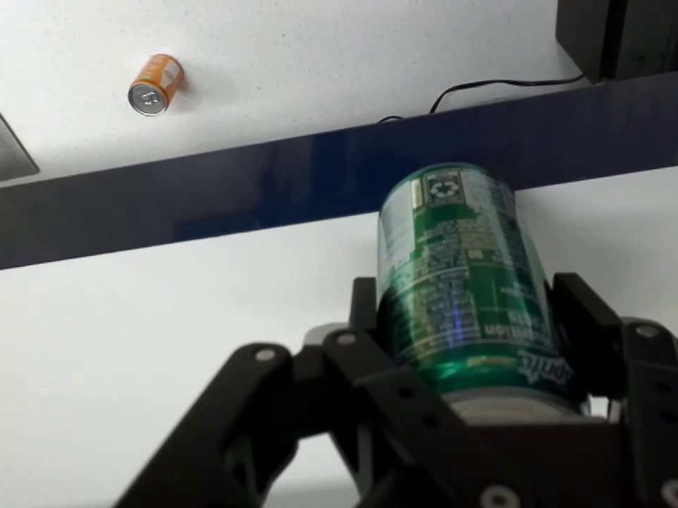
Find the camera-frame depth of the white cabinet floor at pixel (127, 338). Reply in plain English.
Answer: The camera sees the white cabinet floor at pixel (127, 338) at a depth of 26.0 centimeters.
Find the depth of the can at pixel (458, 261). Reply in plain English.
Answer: The camera sees the can at pixel (458, 261) at a depth of 14.1 centimeters.
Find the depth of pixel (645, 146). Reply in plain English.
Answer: The camera sees pixel (645, 146) at a depth of 20.2 centimeters.
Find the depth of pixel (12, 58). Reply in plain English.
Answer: The camera sees pixel (12, 58) at a depth of 83.2 centimeters.
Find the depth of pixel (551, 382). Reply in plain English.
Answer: The camera sees pixel (551, 382) at a depth of 11.8 centimeters.
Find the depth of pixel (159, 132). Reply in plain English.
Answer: The camera sees pixel (159, 132) at a depth of 91.4 centimeters.
